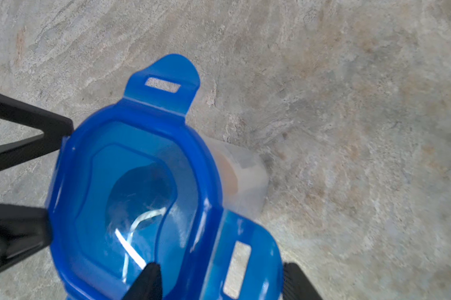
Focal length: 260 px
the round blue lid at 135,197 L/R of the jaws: left
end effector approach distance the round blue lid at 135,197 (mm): 24
